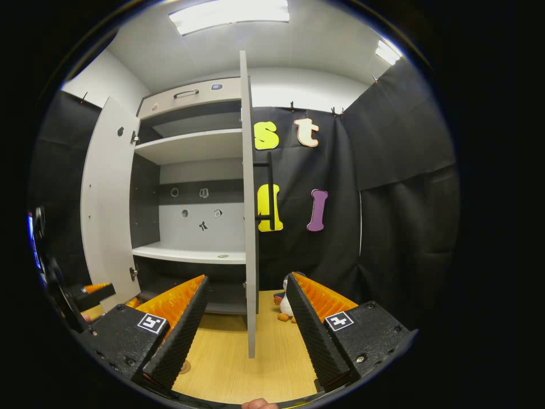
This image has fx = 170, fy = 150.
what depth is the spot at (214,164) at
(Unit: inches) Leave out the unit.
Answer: 30
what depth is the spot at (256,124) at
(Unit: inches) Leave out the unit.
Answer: 43
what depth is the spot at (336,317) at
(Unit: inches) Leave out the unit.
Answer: 3
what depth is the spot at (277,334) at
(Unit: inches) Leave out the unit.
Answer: 16
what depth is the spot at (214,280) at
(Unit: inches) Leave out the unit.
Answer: 28
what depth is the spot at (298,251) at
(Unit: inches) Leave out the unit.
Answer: 42
